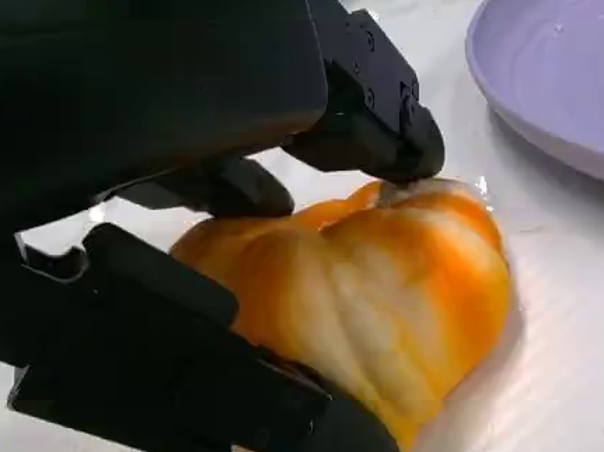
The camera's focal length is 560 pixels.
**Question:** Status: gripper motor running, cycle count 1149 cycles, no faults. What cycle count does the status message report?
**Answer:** The status message reports 1149 cycles.

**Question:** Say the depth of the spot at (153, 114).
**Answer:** 6.7 cm, roughly.

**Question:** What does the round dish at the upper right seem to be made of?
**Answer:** It seems to be made of smooth plastic.

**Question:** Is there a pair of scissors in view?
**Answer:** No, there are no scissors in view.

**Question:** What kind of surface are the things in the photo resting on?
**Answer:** A white, shiny surface

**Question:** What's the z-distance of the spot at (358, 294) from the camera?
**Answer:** Estimated at 11.7 cm.

